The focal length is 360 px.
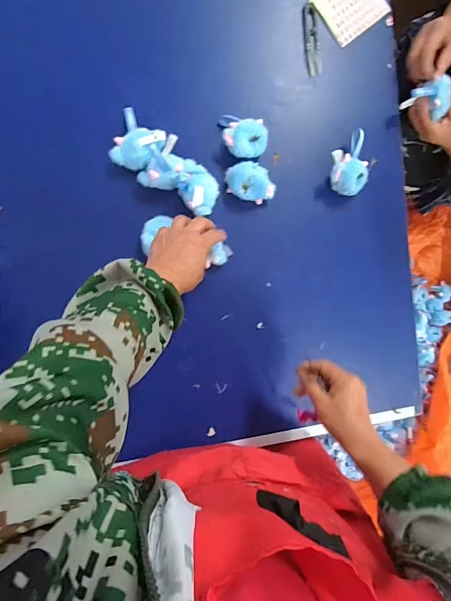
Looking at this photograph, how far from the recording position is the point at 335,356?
0.60 meters

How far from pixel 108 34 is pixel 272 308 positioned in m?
0.51

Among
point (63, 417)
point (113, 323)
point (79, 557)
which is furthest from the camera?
point (113, 323)

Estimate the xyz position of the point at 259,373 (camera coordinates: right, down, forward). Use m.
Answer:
(0.055, 0.121, 0.585)

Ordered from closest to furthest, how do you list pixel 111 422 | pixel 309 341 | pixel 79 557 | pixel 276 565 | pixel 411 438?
pixel 79 557
pixel 276 565
pixel 111 422
pixel 309 341
pixel 411 438

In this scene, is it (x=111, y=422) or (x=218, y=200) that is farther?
(x=218, y=200)

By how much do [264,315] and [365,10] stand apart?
492 millimetres

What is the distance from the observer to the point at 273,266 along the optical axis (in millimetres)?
574

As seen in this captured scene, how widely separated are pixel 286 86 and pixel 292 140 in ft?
0.27

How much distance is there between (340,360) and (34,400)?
50.8cm

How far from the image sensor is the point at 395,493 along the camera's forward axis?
348mm

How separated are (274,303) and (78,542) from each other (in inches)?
18.30

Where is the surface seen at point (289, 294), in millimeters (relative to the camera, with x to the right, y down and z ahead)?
(104, -10, 583)

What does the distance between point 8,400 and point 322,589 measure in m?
0.18

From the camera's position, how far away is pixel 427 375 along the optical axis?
3.867 feet

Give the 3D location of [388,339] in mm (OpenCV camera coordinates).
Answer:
(281, 68, 611)

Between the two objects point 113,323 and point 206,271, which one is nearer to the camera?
point 113,323

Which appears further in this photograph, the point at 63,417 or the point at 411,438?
the point at 411,438

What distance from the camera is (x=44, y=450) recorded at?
0.19m

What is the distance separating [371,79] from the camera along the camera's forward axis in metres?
0.56

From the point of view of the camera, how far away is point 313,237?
0.57 m

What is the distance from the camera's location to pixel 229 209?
0.56 meters

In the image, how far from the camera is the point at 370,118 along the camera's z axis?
560 millimetres
